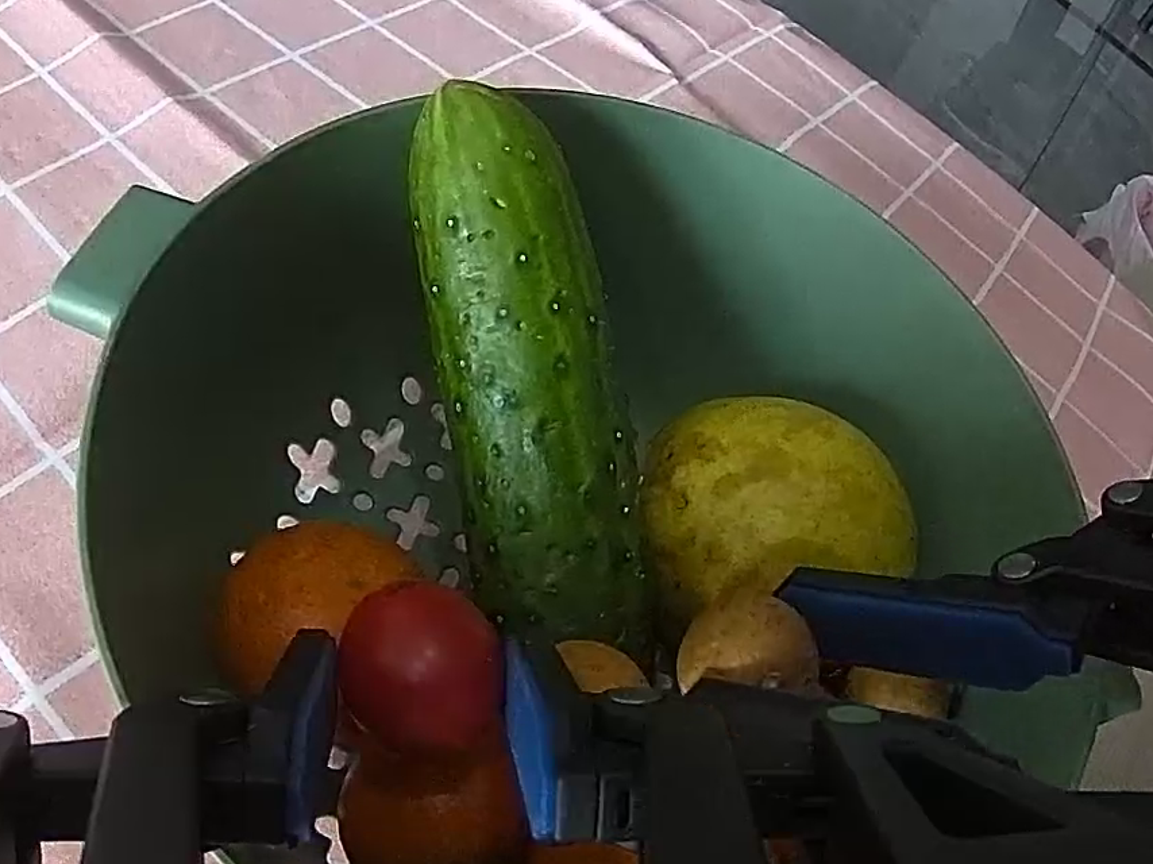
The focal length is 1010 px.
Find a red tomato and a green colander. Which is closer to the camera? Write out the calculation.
Red tomato: pixel (423, 683), depth ≈ 14.9 cm
Green colander: pixel (778, 272), depth ≈ 23.7 cm
Depths: 14.9 < 23.7
Closer: red tomato
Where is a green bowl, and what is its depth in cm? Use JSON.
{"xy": [940, 312], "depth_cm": 21.3}
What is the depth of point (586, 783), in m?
0.10
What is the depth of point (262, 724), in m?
0.11
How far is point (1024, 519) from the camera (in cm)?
19.3
